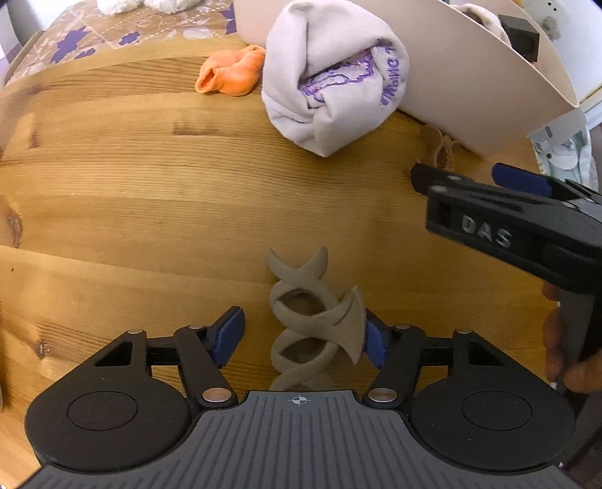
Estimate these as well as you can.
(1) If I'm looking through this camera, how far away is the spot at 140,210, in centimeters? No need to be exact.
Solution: Maybe 18 cm.
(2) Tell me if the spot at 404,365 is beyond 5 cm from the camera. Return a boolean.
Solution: true
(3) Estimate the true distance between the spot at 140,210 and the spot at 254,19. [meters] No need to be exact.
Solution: approx 0.18 m
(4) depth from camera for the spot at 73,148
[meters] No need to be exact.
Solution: The spot at 73,148 sits about 0.18 m away.
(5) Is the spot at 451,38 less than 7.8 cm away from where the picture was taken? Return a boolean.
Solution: false
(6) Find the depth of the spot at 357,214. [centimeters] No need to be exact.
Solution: 20 cm, roughly.
